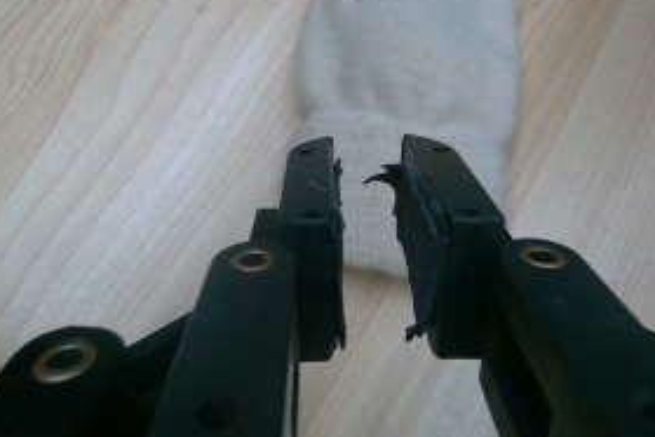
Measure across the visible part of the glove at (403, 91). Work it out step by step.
Actual span ≈ 8.3 cm
Edge pixels: (299, 91), (517, 91)
Apparent span = 517 - 299 = 218 px
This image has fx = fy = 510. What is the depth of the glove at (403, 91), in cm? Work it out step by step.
Depth = focal length × actual span / apparent span = 510 × 8.3 / 218 = 19.4 cm
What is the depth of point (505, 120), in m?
0.188
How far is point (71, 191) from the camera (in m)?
0.176
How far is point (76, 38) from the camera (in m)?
0.202
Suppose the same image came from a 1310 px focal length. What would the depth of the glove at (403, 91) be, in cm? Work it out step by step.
Depth = focal length × actual span / apparent span = 1310 × 8.3 / 218 = 49.9 cm
